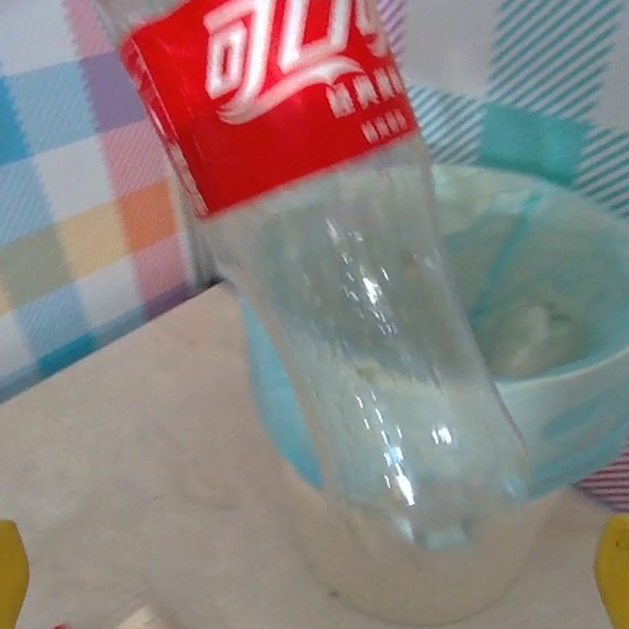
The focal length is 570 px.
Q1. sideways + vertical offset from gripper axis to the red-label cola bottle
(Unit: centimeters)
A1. left 0.8, up 6.6

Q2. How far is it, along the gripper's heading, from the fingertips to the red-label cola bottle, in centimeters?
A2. 6.2

